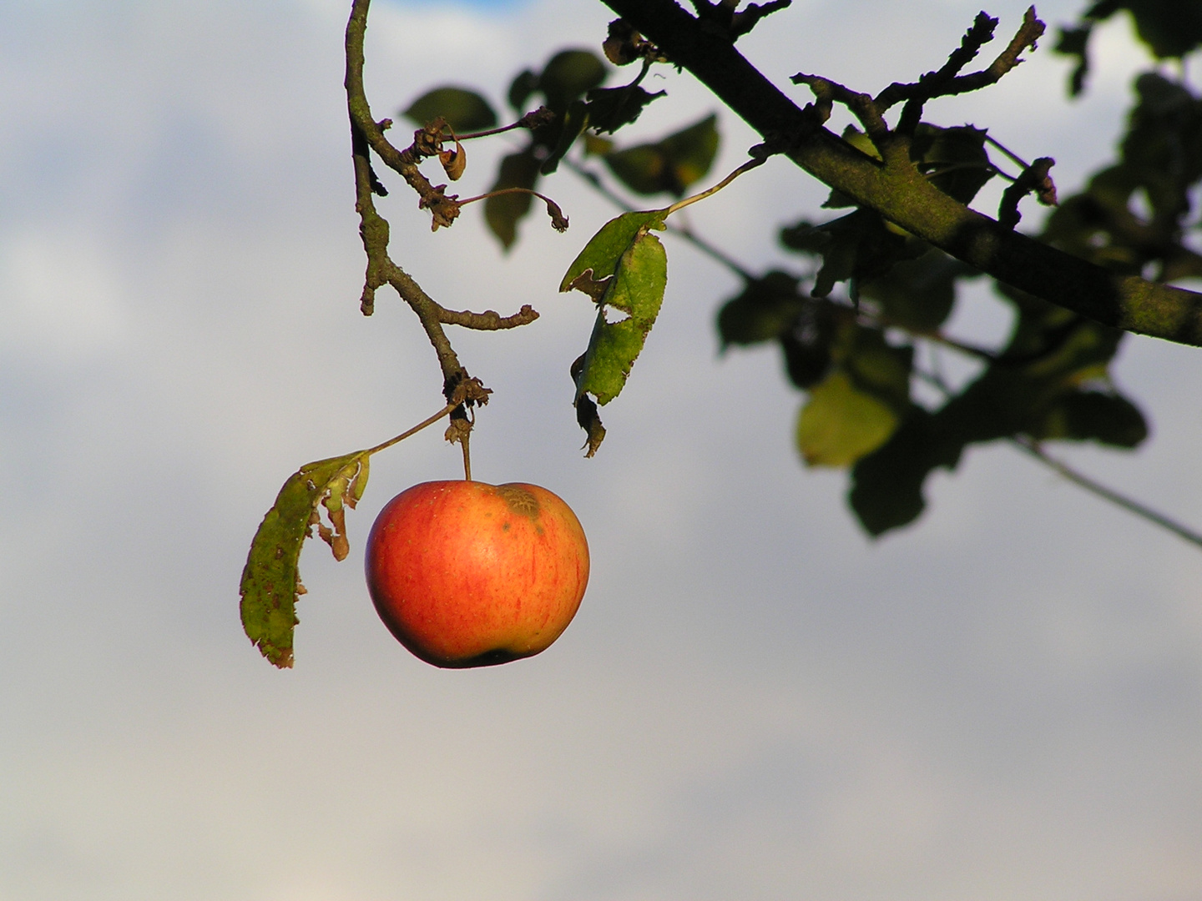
### quick q: the green leaf seen at (286, 545) under 20cm from the cam? Yes or no?
no

### Tell me how far it is between the green leaf seen at (286, 545) and the point at (607, 257).
About 12.9cm.

### From the camera's point of view, is the apple seen at (476, 570) more than 100cm away? Yes or no?
no

### the depth at the point at (607, 257)?
51.1cm from the camera.

### Depth to the point at (536, 602), please.
The point at (536, 602) sits about 56.9cm away.

### How far is the point at (1143, 2) from me, looking through this camera?
About 81.7cm from the camera.

### What distance is the point at (955, 415) from the camera at?
About 78.1cm.

